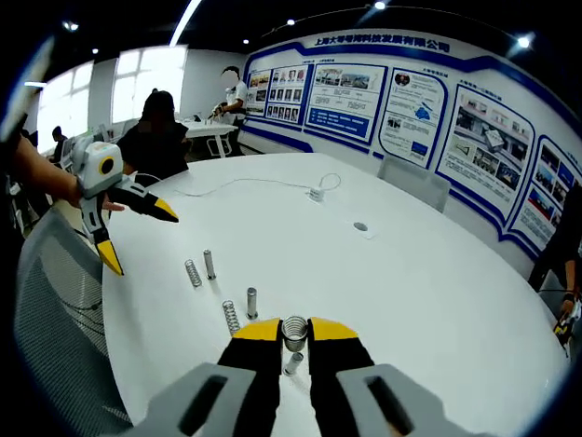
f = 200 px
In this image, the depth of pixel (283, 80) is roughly 2.87m.
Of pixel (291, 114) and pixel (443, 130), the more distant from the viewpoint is pixel (291, 114).
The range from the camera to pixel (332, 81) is 2.18m.
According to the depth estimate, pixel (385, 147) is 1.97m from the camera.
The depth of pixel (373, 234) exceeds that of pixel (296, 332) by 0.38m.
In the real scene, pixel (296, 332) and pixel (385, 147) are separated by 2.32m, point to point.
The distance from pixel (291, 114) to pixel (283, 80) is 0.72m.
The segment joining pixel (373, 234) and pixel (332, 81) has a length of 2.60m.
